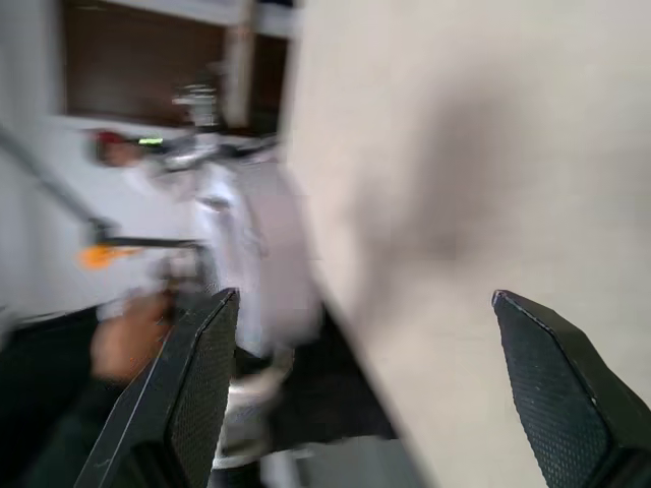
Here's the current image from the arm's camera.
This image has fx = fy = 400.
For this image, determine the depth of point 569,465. 7.0cm
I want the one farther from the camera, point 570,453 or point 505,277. point 505,277
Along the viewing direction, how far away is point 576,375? 7.0cm
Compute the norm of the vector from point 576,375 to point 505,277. 10.5cm
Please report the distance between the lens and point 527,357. 8.5cm
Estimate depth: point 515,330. 9.2cm
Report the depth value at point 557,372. 7.4cm
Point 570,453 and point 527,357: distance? 2.0cm
